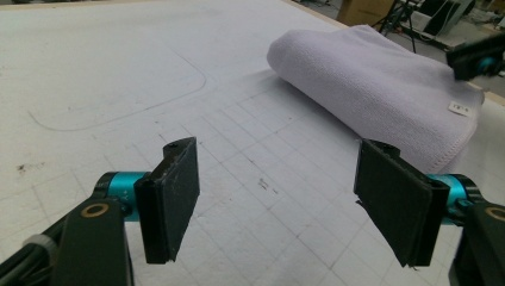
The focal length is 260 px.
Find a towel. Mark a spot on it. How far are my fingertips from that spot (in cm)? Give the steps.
Where the fingertips would meet: pixel (274, 160), depth ≈ 11.4 cm
Towel: pixel (382, 84), depth ≈ 22.5 cm
Forward = object depth - fingertip depth = 22.5 - 11.4 = 11.1 cm
Right of the fingertips ≈ 10.4 cm
Down from the fingertips ≈ -5.9 cm
Straight-line distance = sqrt(forward^2 + right^2 + down^2) = sqrt(11.1^2 + 10.4^2 + (-5.9)^2) = 16.3 cm
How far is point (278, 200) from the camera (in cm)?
17.0
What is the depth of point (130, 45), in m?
0.28
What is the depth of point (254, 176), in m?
0.18
